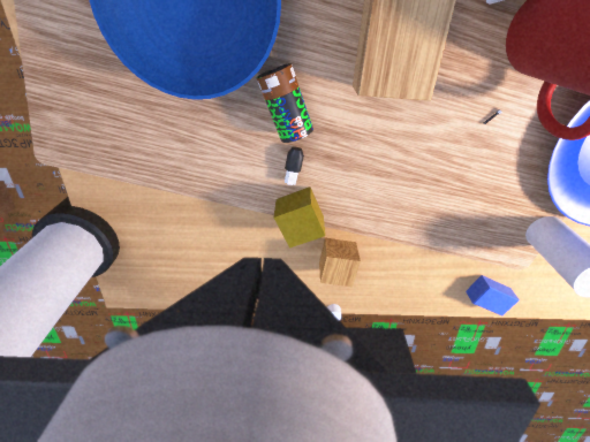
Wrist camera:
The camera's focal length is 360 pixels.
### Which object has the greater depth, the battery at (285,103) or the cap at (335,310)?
the cap

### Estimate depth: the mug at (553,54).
approx. 0.255 metres

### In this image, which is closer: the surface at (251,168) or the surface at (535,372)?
the surface at (251,168)

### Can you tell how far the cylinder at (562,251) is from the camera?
approx. 0.360 metres

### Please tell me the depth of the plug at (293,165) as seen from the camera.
approx. 0.361 metres

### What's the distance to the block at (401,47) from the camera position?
approx. 0.280 metres

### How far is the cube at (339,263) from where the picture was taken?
approx. 0.395 metres

